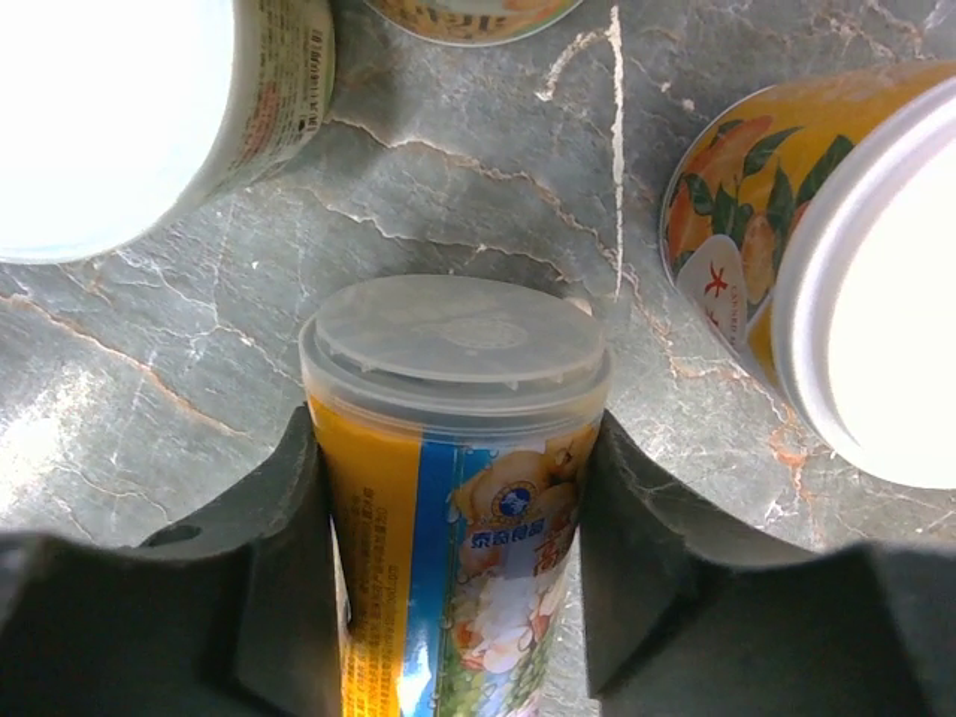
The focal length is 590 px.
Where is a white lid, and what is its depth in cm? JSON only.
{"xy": [864, 306], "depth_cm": 8.1}
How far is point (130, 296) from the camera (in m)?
0.154
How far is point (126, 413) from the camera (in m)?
0.168
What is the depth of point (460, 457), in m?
0.096
